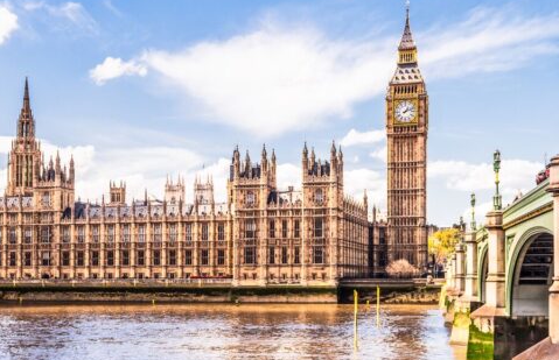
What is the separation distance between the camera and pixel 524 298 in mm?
41021

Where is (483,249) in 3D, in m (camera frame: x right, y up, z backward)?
(10.54, -3.65, -51.31)

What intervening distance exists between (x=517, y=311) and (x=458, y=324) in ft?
68.3

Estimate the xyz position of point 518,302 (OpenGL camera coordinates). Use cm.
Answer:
(979, -506, -4080)

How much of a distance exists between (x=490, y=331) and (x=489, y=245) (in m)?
4.43

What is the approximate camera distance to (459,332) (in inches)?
2341

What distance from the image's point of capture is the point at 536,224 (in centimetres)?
3060

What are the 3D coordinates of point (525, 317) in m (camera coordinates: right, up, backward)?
(9.56, -5.39, -38.74)

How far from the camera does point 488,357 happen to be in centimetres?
3917

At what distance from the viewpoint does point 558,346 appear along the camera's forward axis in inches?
815

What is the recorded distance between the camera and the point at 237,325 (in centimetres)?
7995

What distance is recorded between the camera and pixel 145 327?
249 feet

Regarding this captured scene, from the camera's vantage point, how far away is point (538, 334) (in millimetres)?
38530

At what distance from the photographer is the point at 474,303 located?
53.0 meters
